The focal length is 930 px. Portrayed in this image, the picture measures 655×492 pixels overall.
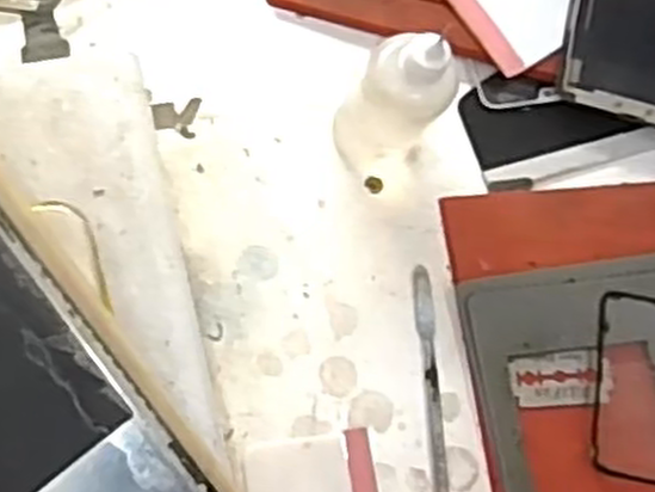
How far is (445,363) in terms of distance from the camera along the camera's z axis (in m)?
0.389

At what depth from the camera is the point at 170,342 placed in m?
0.283

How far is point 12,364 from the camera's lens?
0.666 feet

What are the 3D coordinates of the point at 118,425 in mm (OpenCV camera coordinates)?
(-47, 40, 206)

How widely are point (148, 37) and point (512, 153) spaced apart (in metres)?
0.165

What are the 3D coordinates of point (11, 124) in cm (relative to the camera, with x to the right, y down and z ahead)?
(-10.1, -3.9, 28.7)

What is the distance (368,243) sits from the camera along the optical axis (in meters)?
0.395

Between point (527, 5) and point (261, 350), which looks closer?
point (261, 350)

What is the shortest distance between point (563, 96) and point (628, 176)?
45mm

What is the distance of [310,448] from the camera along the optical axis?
36.8cm

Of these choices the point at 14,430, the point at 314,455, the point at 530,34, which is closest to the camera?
the point at 14,430

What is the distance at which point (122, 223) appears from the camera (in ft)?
0.947

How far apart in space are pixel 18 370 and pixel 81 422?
18 mm

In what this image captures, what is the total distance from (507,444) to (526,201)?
0.103 metres

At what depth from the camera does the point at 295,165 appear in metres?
0.396

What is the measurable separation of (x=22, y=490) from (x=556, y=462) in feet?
0.789

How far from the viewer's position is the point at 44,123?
11.44 inches

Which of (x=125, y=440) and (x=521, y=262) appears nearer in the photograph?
(x=125, y=440)

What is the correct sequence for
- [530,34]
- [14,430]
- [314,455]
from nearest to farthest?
[14,430]
[314,455]
[530,34]

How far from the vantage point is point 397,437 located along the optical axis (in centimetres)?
37.8

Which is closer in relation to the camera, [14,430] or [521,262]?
[14,430]

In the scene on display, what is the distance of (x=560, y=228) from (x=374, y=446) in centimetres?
12.2

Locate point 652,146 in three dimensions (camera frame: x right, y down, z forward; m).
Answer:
(0.139, -0.044, 0.431)
